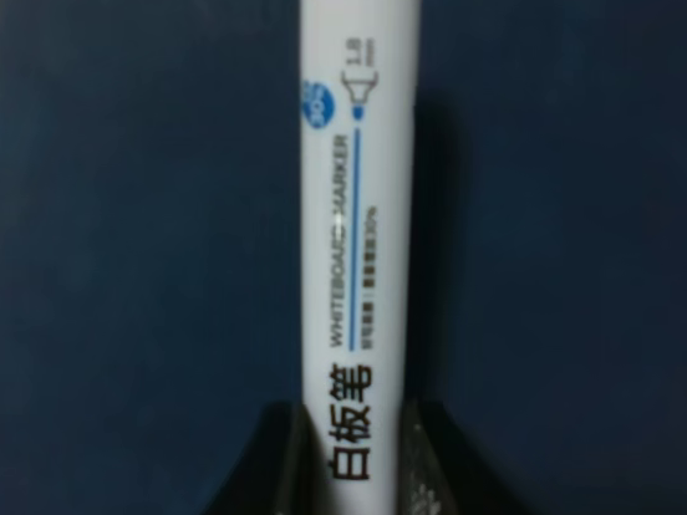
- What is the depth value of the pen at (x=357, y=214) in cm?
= 9.9
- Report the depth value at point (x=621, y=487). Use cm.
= 13.9
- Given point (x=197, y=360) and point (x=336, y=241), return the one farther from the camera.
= point (x=197, y=360)
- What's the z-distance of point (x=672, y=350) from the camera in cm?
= 14.0
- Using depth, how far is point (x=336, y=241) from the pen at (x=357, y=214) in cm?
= 0.5
